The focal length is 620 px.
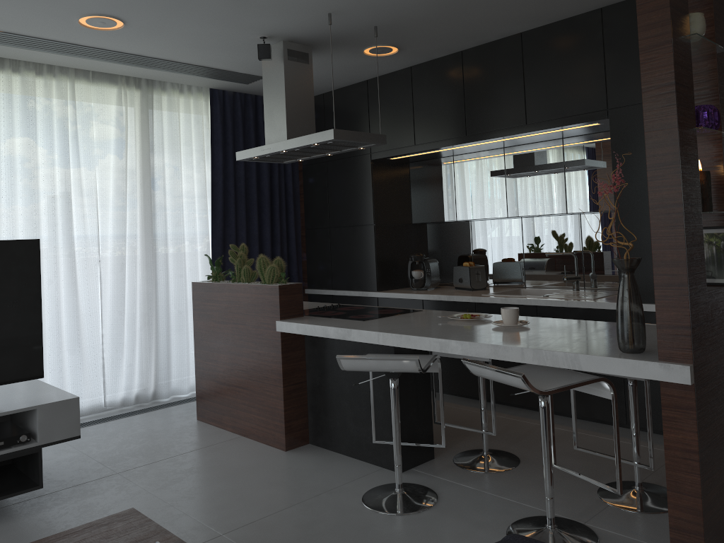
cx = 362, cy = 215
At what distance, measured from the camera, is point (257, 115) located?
5711 mm

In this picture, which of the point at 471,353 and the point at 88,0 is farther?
the point at 88,0

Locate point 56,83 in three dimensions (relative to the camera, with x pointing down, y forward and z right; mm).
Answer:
(-968, 4554, -2225)

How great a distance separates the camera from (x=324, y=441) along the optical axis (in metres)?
3.64

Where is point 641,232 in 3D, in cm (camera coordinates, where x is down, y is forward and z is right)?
(10, 364, 163)

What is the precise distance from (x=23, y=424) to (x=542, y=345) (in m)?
2.53

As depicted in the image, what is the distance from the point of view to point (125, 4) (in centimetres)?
341

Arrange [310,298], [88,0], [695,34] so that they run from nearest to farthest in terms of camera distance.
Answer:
[695,34]
[88,0]
[310,298]

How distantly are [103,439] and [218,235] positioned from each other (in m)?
1.87

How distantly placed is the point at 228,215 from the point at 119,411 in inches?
69.6

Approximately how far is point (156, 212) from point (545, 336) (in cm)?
345

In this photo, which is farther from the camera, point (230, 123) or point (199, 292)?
point (230, 123)

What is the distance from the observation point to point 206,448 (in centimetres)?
375

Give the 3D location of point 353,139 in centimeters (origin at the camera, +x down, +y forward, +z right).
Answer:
(-46, 374, -5)

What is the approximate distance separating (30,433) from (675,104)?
10.0 ft

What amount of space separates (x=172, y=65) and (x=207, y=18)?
1021 millimetres

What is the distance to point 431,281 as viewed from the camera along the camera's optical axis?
202 inches

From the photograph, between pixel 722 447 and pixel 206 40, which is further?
pixel 206 40

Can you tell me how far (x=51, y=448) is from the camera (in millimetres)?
3883

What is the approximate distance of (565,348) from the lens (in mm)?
2396

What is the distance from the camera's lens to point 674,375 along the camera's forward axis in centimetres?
204

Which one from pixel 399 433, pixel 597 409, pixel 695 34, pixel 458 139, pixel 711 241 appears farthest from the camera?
pixel 458 139

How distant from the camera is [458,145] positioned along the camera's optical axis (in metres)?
4.62
